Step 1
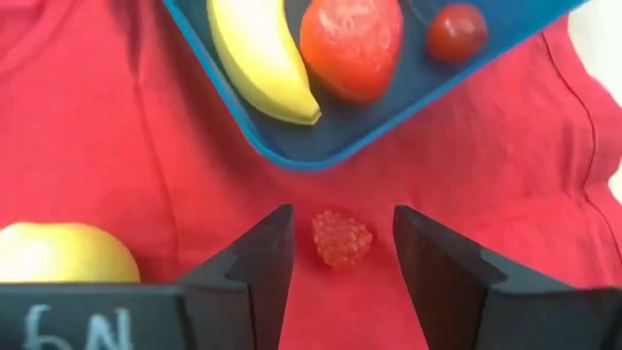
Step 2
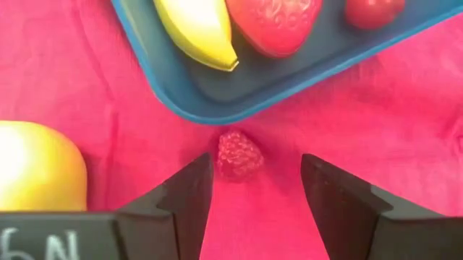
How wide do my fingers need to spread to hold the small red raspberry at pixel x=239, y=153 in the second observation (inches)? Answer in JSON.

{"result_in": 1.1}

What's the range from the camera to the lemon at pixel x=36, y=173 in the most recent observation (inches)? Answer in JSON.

{"result_in": 3.7}

